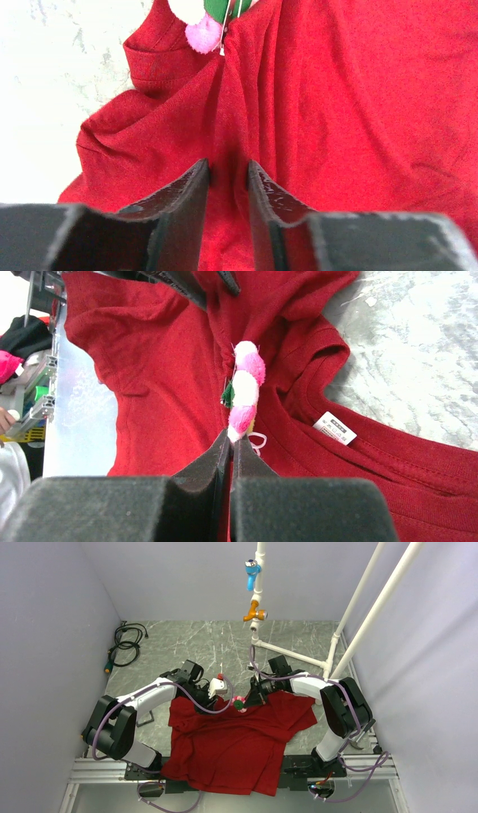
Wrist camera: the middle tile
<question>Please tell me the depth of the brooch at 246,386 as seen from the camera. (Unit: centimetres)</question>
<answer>Roughly 11.6 cm.</answer>
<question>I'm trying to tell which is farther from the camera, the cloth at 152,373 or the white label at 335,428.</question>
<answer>The cloth.</answer>
